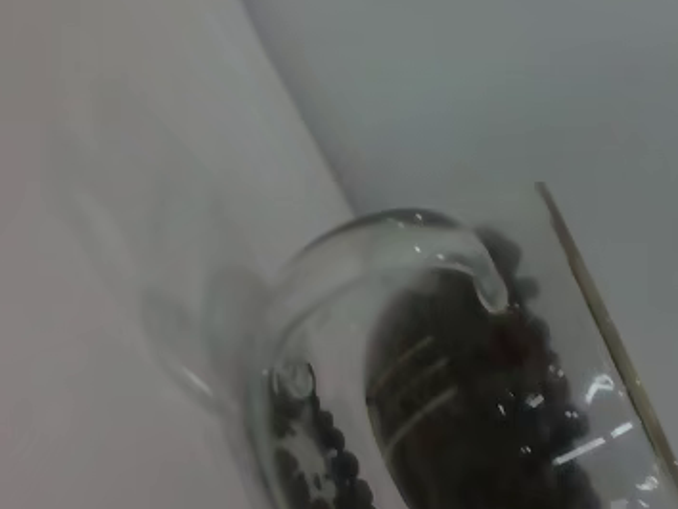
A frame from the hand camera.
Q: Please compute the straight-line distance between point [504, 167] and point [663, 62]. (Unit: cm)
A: 7.9 centimetres
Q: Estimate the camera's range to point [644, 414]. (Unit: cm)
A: 57.2 centimetres
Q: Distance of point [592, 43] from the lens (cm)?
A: 49.0 centimetres
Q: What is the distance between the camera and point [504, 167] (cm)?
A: 51.6 centimetres
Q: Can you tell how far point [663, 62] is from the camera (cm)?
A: 49.4 centimetres
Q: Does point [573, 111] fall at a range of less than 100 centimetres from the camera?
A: yes
